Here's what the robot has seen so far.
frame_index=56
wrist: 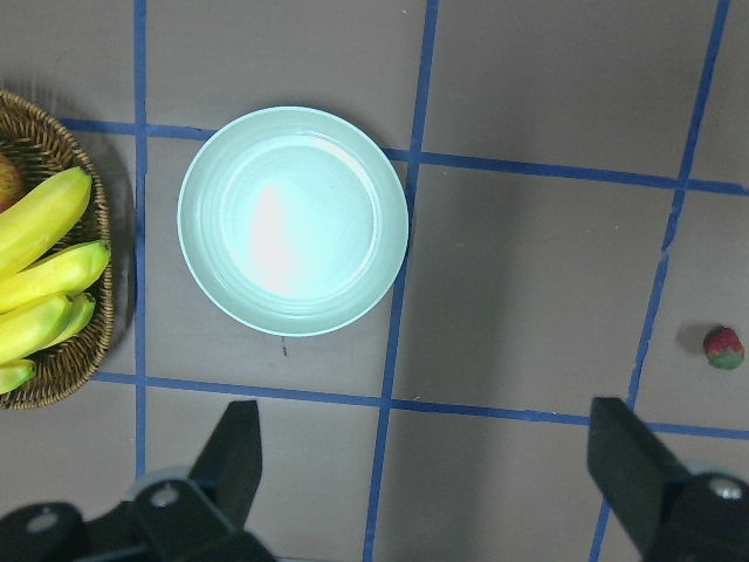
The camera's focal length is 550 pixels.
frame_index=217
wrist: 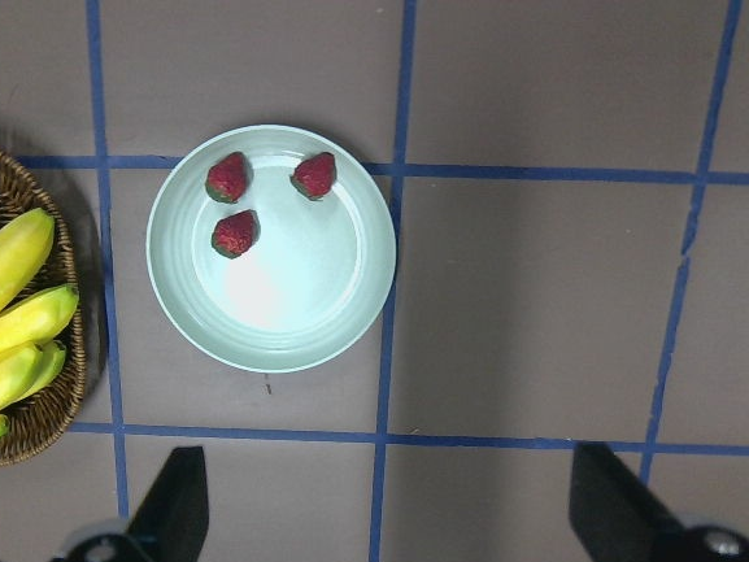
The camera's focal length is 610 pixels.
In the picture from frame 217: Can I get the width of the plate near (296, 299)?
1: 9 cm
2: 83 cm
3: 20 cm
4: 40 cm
3
